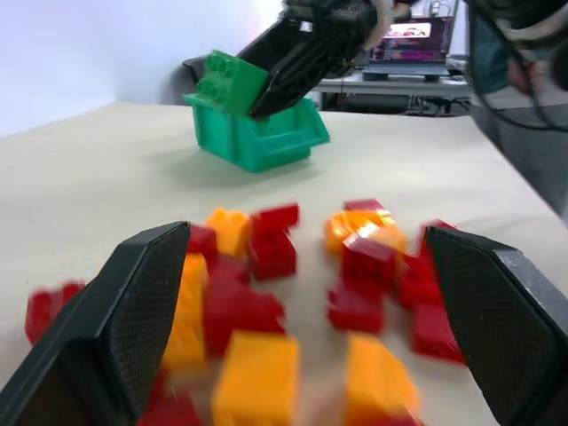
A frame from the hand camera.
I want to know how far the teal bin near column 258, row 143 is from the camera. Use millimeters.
442 mm

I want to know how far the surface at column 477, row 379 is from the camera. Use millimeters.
76 mm

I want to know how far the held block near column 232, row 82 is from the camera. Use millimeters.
215 mm

